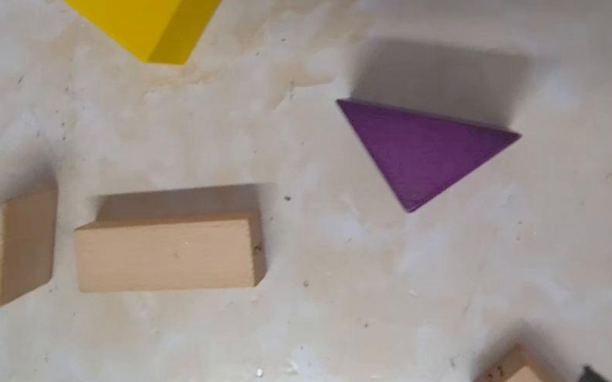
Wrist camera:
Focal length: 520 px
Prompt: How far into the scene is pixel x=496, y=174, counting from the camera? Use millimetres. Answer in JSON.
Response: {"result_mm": 186}

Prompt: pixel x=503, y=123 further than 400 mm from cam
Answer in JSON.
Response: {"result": false}

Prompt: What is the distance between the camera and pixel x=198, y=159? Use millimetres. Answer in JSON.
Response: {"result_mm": 213}

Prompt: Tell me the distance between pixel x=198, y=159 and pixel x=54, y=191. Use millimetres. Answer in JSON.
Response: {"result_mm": 67}

